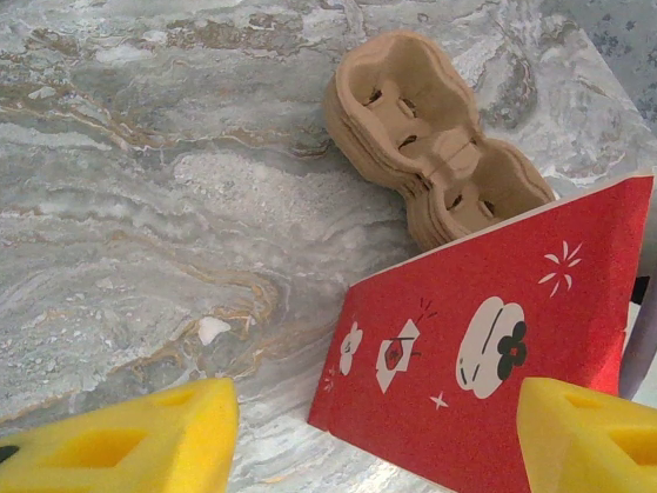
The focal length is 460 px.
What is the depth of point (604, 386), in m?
0.125
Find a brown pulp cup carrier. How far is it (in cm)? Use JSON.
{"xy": [401, 112], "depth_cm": 39.0}
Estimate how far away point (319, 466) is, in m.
0.331
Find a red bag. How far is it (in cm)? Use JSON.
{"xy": [440, 335], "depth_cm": 21.5}
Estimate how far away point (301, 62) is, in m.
0.414
